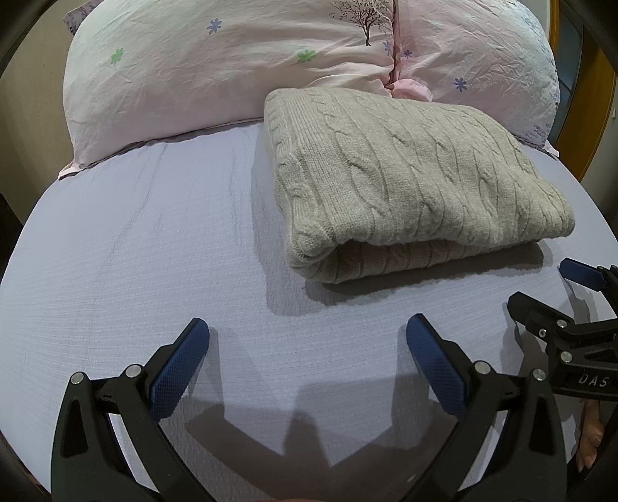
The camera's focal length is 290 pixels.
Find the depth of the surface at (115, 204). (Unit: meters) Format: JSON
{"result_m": 0.194}
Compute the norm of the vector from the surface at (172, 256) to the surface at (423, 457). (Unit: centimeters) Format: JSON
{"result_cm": 18.8}
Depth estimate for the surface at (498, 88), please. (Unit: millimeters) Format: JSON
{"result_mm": 313}
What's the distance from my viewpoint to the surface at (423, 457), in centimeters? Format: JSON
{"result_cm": 9.0}
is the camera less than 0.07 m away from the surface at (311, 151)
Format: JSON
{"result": false}
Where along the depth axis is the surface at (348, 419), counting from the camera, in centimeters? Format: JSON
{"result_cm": 10.4}
